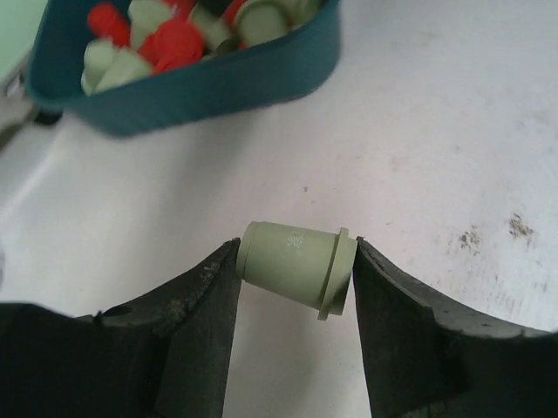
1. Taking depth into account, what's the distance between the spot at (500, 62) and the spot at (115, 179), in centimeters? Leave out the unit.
29.2
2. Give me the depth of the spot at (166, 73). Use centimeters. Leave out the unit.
21.3
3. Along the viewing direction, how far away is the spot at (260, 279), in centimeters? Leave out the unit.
13.4
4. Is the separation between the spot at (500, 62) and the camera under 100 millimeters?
No
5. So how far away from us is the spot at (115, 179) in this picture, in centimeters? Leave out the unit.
27.9
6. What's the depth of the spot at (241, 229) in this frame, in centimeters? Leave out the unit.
22.8
